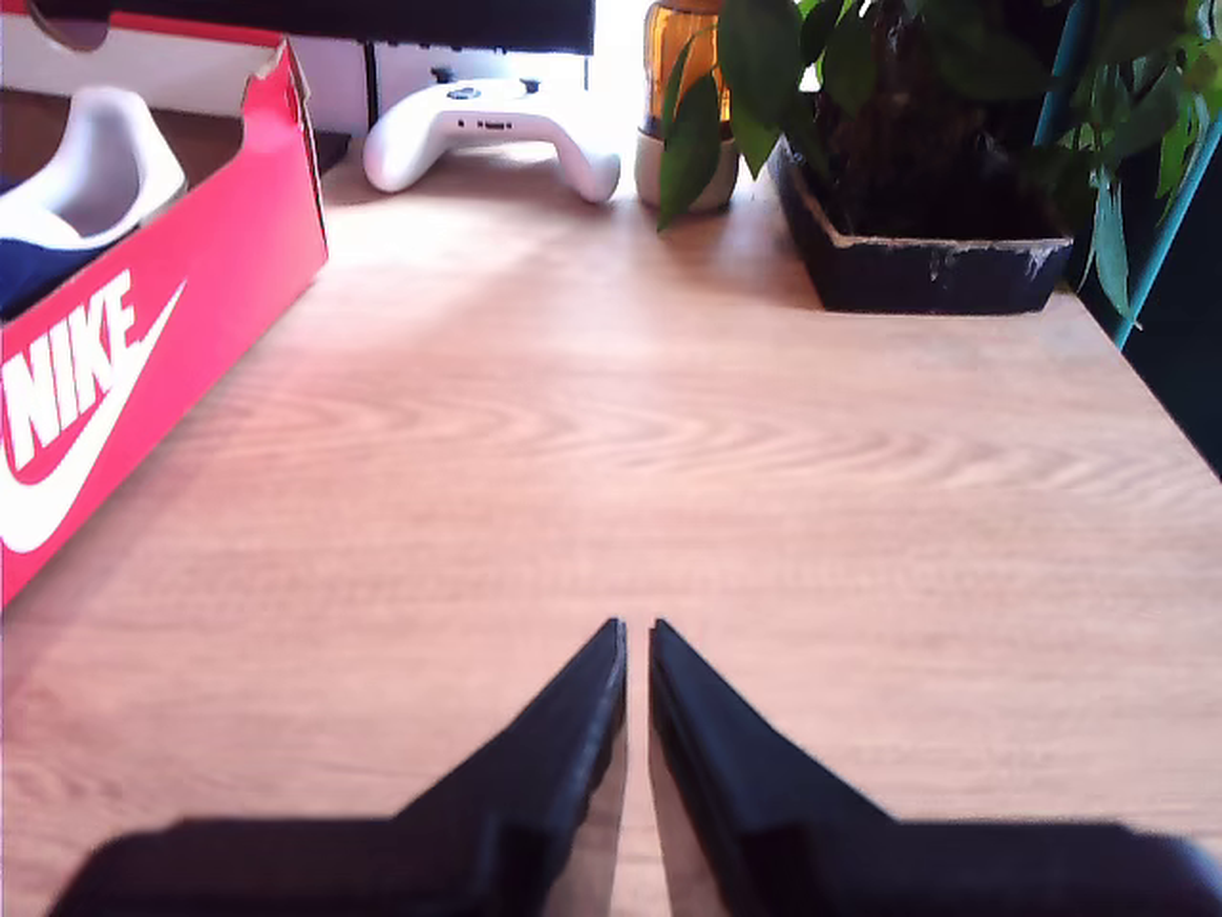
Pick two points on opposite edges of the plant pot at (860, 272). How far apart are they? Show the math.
Real size ≈ 14.2 cm
Opposite edges: (788, 218), (1050, 295)
Size in the image = √((1050 − 788)² + (295 − 218)²) = 273 px
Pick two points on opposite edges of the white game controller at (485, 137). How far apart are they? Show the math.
Real size ≈ 14.5 cm
Opposite edges: (370, 132), (607, 143)
Size in the image = √((607 − 370)² + (143 − 132)²) = 237 px
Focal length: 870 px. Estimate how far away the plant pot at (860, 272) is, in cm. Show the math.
Distance from the camera = focal length × real size ÷ size in the image = 870 × 14.2 ÷ 273 = 45.3 cm
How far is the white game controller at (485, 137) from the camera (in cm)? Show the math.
Distance from the camera = focal length × real size ÷ size in the image = 870 × 14.5 ÷ 237 = 53.2 cm
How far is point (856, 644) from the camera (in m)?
0.284
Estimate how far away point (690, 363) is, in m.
0.406
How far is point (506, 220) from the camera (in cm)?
51.7
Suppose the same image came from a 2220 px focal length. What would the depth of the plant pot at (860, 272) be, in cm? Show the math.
Distance from the camera = focal length × real size ÷ size in the image = 2220 × 14.2 ÷ 273 = 115.5 cm
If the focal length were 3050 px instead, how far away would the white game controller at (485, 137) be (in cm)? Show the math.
Distance from the camera = focal length × real size ÷ size in the image = 3050 × 14.5 ÷ 237 = 186.6 cm
